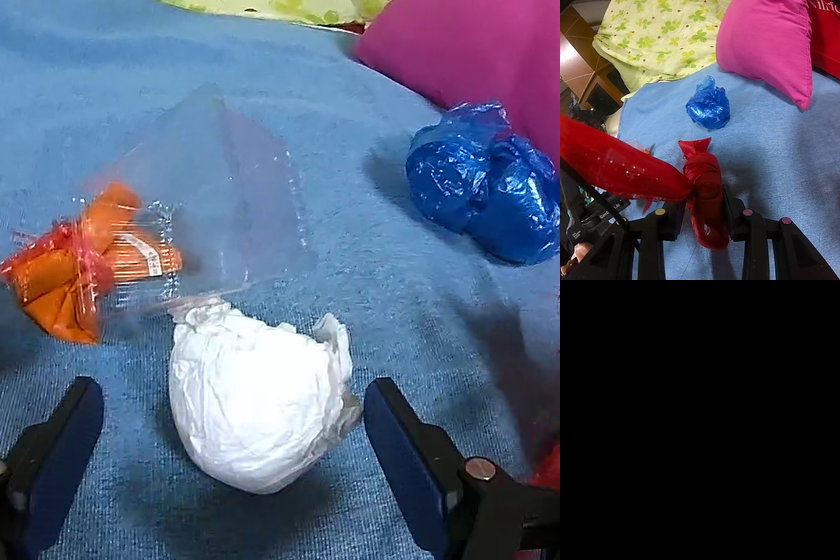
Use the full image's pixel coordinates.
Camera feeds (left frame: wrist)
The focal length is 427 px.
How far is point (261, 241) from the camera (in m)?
0.202
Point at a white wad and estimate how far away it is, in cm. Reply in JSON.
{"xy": [260, 400], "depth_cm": 10.6}
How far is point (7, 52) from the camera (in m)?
0.322
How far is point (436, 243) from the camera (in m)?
0.215
